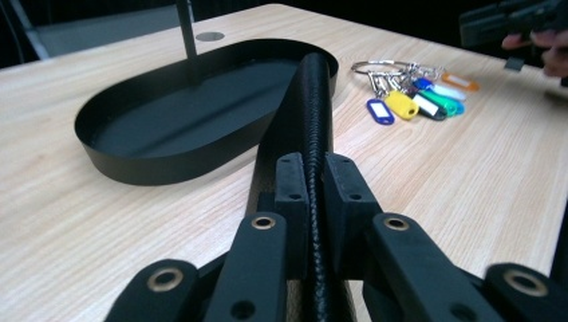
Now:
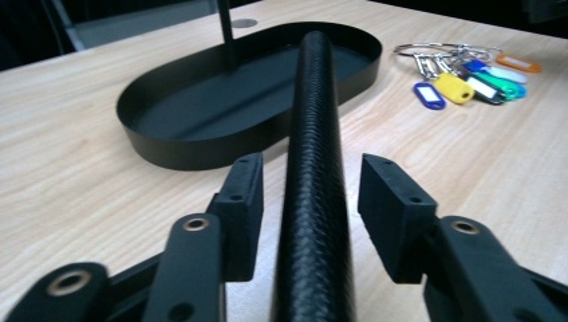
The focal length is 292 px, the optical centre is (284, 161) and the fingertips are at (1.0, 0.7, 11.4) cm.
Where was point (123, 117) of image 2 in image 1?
[81, 133]
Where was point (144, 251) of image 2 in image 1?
[99, 267]
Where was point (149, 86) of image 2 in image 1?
[112, 100]
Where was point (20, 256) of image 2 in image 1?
out of view
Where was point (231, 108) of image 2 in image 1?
[194, 122]
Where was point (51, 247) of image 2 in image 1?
[2, 267]
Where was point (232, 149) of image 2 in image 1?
[191, 164]
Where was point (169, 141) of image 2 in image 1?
[128, 157]
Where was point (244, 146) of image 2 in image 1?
[203, 161]
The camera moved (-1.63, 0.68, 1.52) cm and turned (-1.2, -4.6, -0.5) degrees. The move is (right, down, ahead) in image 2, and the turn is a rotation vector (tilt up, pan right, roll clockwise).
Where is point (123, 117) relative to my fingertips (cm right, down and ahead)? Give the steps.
Same point in image 1: (81, 133)
Lens distortion: small
Without the rotation = (81, 133) rotated by (1.2, 4.6, 0.5) degrees = (114, 127)
Parallax in y = 127 - 117 = 10 px
Pixels from centre = 127 - 161 = -34 px
Depth = (focal length * move down - pixels from centre * move ahead) / parallax = (292 * 0.68 - (-34) * 1.52) / 10 = (198.56 - (-51.68)) / 10 = 250.24 / 10 = 25.0 cm
Right of the camera = (x - centre x) * depth / focal length = (123 - 284) * 25.0 / 292 = -13.8 cm
Down from the camera = (y - centre y) * depth / focal length = (117 - 161) * 25.0 / 292 = -3.8 cm
Offset = (right, down, depth) - fingertips = (-13.8, -3.8, 25.0) - (1.0, 0.7, 11.4) = (-14.8, -4.5, 13.6) cm
Would the fingertips close on that exact spot? no
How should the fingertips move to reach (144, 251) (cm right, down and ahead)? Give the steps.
Same point in image 1: (99, 267)
Lens distortion: small
Without the rotation = (99, 267) rotated by (1.2, 4.6, 0.5) degrees = (131, 254)
Parallax in x = 131 - 144 = -13 px
Pixels from centre = 131 - 284 = -153 px
Depth = (focal length * move right - pixels from centre * move ahead) / parallax = (292 * (-1.63) - (-153) * 1.52) / (-13) = (-475.96 - (-232.56)) / (-13) = -243.4 / (-13) = 18.7 cm
Right of the camera = (x - centre x) * depth / focal length = (144 - 284) * 18.7 / 292 = -9.0 cm
Down from the camera = (y - centre y) * depth / focal length = (251 - 161) * 18.7 / 292 = 5.8 cm
Offset = (right, down, depth) - fingertips = (-9.0, 5.8, 18.7) - (1.0, 0.7, 11.4) = (-10.0, 5.1, 7.3) cm
Would the fingertips close on that exact spot? no
